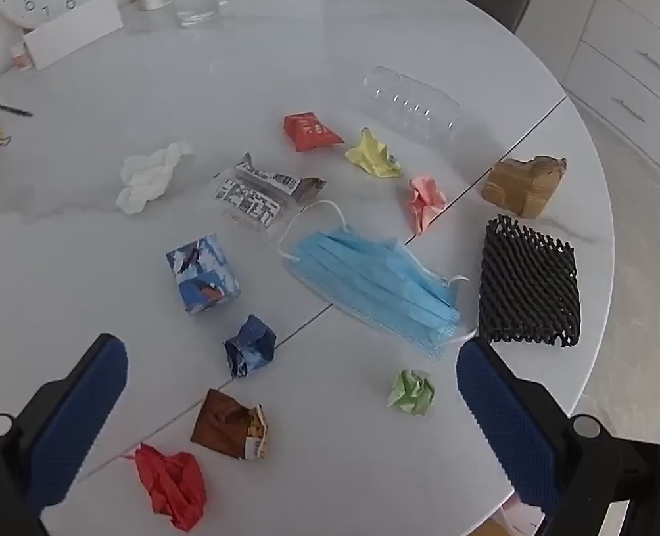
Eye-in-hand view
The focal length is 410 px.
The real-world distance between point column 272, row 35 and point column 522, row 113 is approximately 40.8 cm.
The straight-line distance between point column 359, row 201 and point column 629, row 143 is 196.4 cm.
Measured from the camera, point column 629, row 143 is 156.9 cm away.
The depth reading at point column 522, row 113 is 50.6 cm.
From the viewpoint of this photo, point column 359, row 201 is 42.0 cm away.
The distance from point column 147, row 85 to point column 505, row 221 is 51.5 cm.
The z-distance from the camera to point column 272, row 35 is 57.2 cm.
